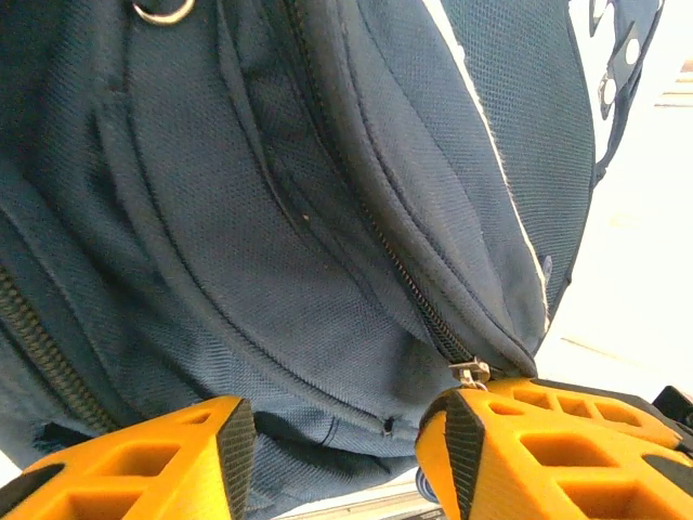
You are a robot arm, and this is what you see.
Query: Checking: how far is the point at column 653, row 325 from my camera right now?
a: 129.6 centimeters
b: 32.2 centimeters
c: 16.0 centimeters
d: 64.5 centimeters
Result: d
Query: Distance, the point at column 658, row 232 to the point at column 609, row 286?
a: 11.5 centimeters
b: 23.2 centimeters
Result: a
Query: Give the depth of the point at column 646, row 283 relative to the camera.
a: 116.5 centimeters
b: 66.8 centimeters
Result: b
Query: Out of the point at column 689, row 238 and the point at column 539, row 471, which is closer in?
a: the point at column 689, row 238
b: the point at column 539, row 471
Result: b
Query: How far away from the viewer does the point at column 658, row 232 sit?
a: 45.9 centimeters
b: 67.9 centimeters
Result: b
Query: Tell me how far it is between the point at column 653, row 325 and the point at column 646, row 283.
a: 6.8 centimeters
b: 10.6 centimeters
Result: a
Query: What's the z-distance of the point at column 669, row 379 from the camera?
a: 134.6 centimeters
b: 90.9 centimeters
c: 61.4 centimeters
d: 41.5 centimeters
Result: c
